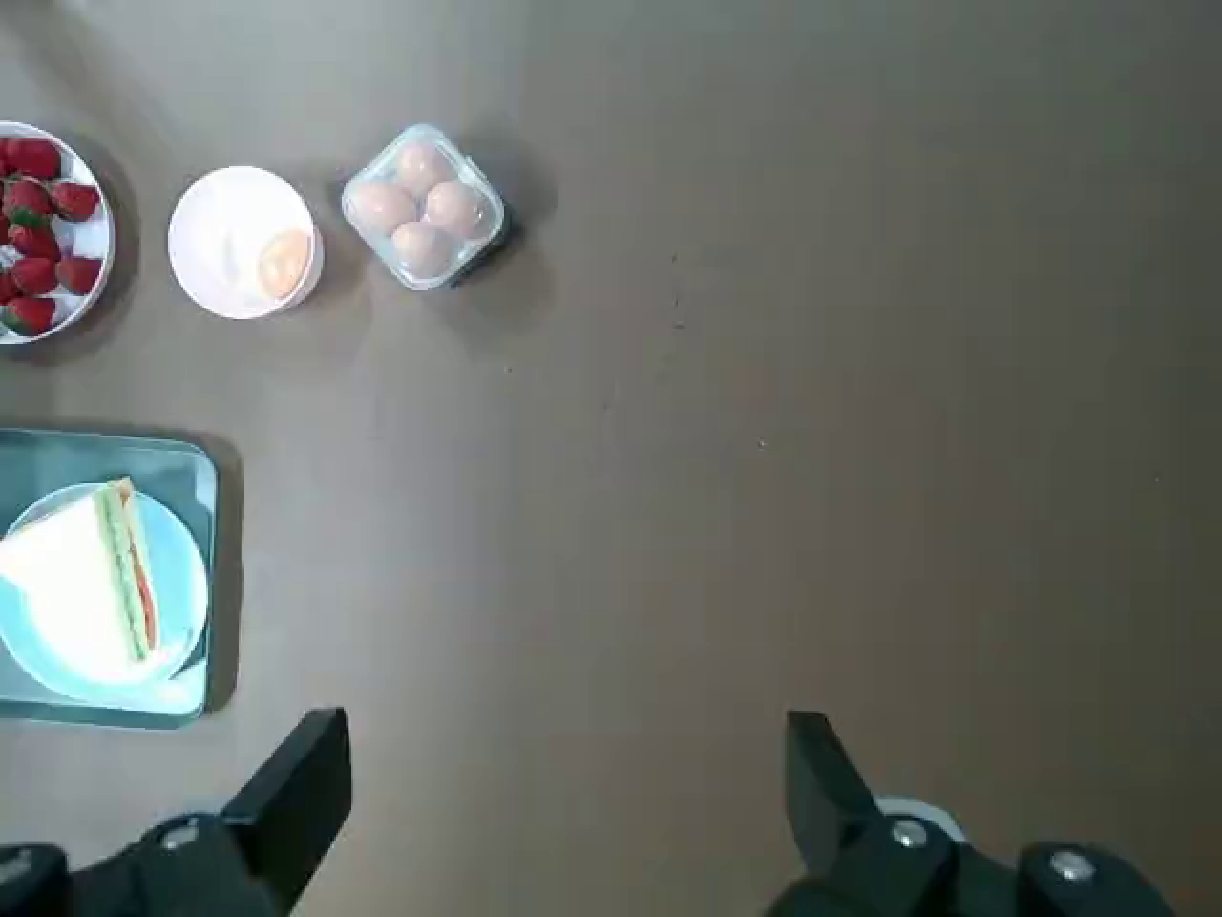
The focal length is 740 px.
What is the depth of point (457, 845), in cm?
63.7
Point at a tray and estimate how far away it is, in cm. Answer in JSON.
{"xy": [41, 459], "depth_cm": 63.3}
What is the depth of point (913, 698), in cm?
61.3
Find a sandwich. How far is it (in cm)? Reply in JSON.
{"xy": [79, 562], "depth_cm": 57.3}
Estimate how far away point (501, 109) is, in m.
0.61
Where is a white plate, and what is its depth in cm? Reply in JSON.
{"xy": [90, 239], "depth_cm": 62.0}
